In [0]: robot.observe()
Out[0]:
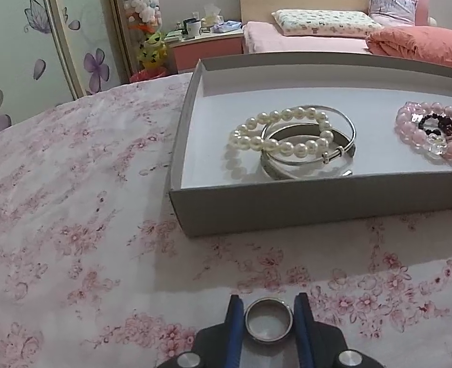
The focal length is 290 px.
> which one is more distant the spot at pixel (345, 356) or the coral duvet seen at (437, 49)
The coral duvet seen at (437, 49) is further away.
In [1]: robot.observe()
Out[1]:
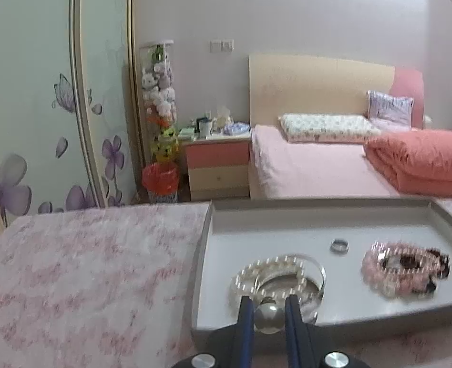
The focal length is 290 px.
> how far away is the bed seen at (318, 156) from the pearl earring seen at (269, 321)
~1560 millimeters
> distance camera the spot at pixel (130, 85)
Roughly 2083 millimeters from the viewpoint.
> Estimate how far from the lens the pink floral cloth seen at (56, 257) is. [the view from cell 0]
That's 163 millimeters.
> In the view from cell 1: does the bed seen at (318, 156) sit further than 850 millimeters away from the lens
yep
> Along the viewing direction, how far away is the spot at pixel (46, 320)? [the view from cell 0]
Around 129 millimeters.
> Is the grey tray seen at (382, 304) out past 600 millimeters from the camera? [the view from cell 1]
nope
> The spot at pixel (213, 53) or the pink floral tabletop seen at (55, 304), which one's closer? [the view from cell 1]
That's the pink floral tabletop seen at (55, 304).
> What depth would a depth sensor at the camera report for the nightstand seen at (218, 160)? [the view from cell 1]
2040 millimeters from the camera.
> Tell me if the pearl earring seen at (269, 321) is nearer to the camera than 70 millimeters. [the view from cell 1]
nope
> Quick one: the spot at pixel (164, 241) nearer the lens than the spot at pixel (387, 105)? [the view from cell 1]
yep
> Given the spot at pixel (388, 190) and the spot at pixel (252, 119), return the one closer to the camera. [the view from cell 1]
It's the spot at pixel (388, 190).
